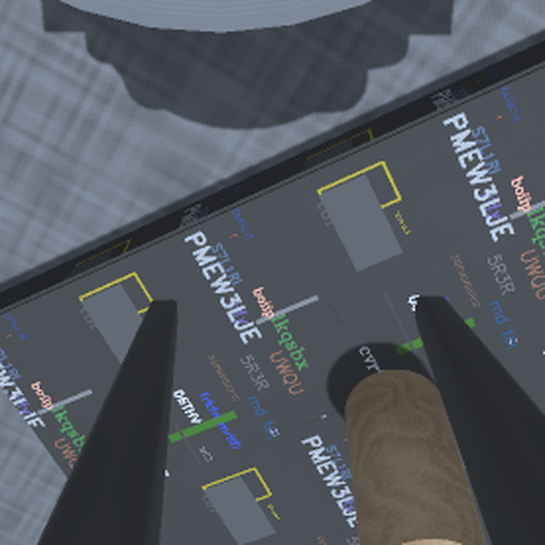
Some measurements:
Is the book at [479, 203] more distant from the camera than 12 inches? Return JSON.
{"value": false}

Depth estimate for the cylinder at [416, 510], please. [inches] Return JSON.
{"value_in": 7.2}

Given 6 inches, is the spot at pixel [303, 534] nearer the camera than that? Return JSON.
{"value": false}

